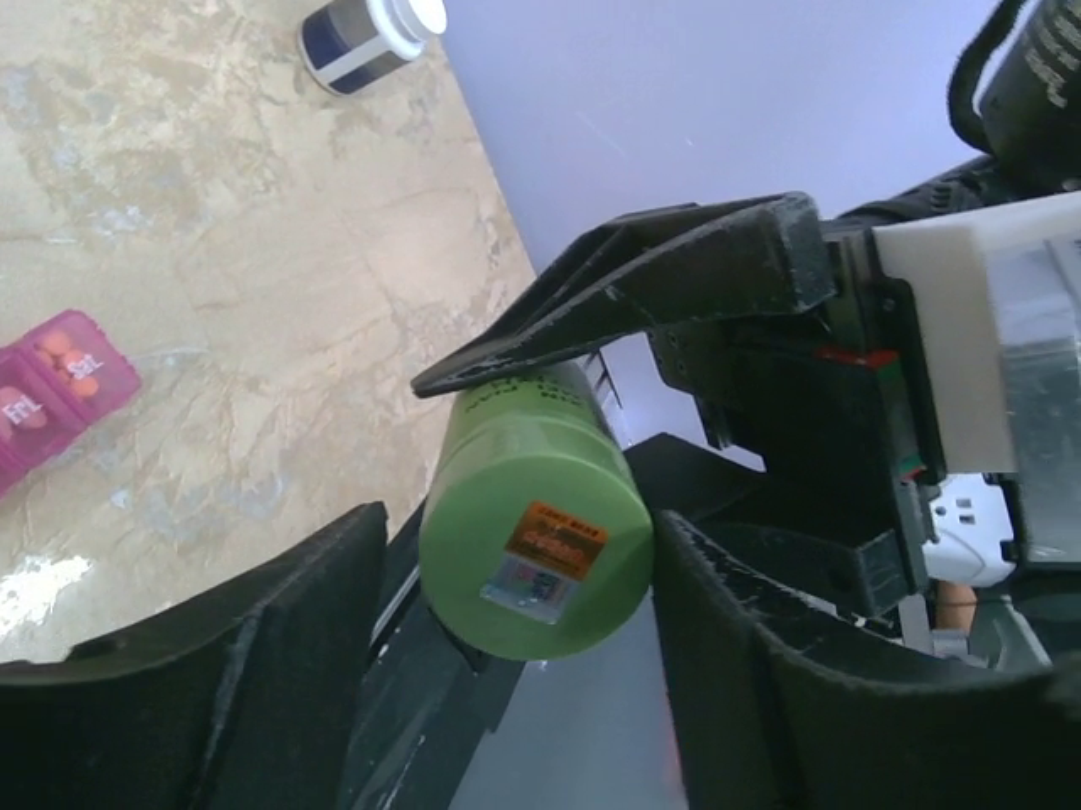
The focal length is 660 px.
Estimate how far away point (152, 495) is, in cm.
29.3
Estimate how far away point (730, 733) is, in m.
0.083
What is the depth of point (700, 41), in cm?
55.3
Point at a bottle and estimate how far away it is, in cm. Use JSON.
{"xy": [534, 527], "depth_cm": 13.3}
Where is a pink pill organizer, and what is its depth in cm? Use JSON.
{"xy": [65, 378], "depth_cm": 25.0}
